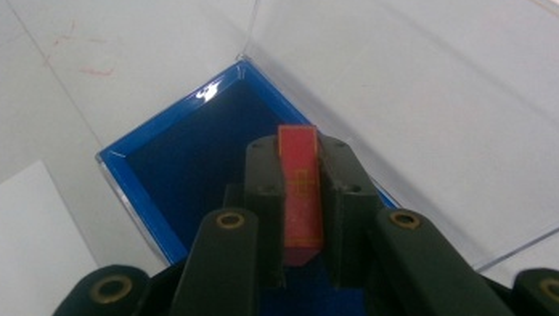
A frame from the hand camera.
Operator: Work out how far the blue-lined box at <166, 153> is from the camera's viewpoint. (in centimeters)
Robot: 15.2 cm
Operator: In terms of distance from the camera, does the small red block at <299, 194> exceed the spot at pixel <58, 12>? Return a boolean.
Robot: false
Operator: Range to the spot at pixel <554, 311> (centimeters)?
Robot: 5.3 cm
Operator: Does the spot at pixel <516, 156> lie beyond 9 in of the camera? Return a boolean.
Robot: false
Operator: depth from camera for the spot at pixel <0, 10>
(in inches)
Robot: 8.3 in
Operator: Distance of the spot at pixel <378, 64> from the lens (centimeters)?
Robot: 19.1 cm
